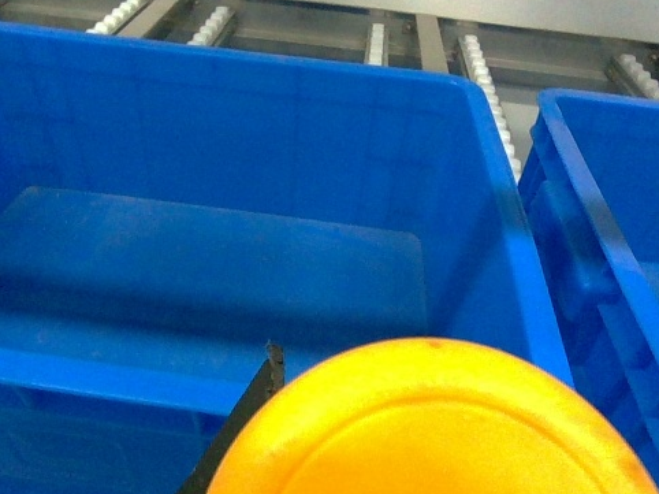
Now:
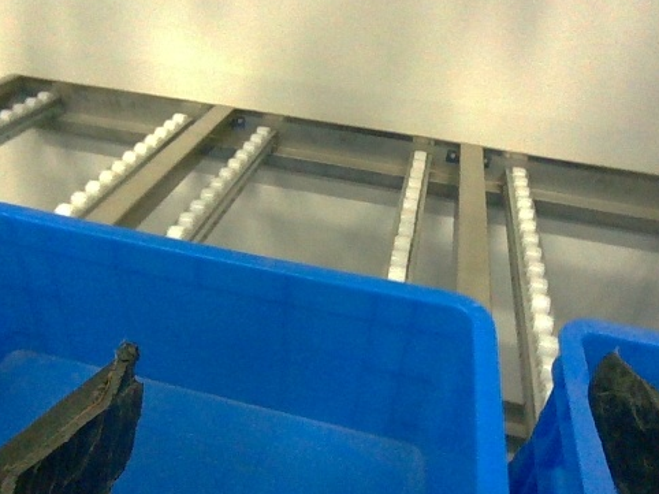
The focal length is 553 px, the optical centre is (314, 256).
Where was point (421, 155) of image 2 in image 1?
[379, 27]
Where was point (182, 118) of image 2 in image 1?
[137, 1]
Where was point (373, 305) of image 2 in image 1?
[377, 91]
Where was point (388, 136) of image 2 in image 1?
[346, 10]
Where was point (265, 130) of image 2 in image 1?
[224, 10]
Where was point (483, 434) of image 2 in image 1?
[488, 155]
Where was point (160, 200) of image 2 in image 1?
hidden
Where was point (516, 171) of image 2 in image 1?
[468, 38]
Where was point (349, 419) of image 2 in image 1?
[353, 215]
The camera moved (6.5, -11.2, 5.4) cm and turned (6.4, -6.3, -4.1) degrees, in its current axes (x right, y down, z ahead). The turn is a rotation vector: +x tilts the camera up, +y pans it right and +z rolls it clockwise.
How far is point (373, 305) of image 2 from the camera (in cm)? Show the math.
In image 1: (377, 91)
Lens distortion: small
With the camera's turn undone = (377, 91) rotated by (-6.4, 6.3, 4.1) degrees = (447, 161)
Parallax in y = 161 - 305 = -144 px
Pixels from centre = 161 - 256 = -95 px
Depth = (focal length * move down - pixels from centre * move ahead) / parallax = (553 * (-11.2) - (-95) * 5.4) / (-144) = (-6193.6 - (-513)) / (-144) = -5680.6 / (-144) = 39.4 cm
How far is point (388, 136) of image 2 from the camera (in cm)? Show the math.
In image 1: (346, 10)
Lens distortion: small
With the camera's turn undone = (346, 10) rotated by (-6.4, 6.3, 4.1) degrees = (420, 83)
Parallax in y = 83 - 136 = -53 px
Pixels from centre = 83 - 256 = -173 px
Depth = (focal length * move down - pixels from centre * move ahead) / parallax = (553 * (-11.2) - (-173) * 5.4) / (-53) = (-6193.6 - (-934.2)) / (-53) = -5259.4 / (-53) = 99.2 cm
